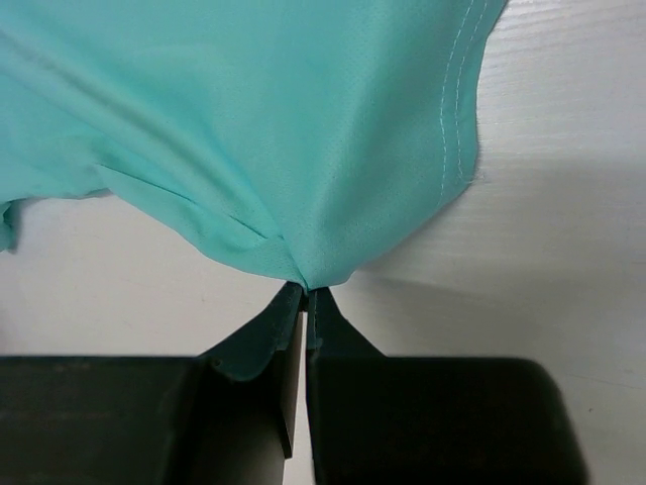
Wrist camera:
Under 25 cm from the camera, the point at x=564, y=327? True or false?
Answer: true
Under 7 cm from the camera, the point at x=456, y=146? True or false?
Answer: false
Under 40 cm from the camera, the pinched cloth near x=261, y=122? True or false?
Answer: true
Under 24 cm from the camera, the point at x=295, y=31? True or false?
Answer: true
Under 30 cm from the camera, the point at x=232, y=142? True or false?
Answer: true
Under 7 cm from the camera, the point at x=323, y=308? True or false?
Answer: false
